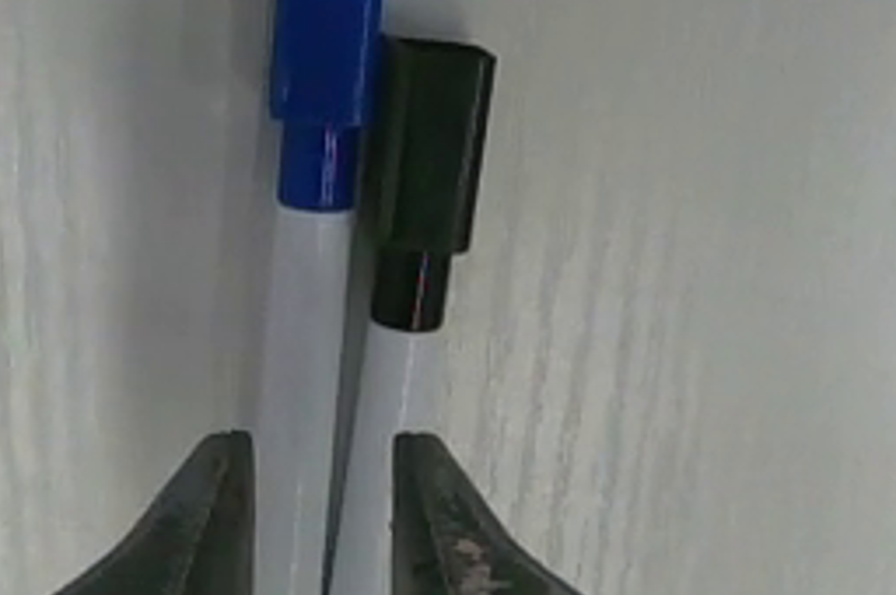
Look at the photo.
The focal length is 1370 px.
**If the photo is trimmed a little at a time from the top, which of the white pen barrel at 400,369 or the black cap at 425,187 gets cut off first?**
the black cap

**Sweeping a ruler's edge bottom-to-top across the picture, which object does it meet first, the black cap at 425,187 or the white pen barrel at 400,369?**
the white pen barrel

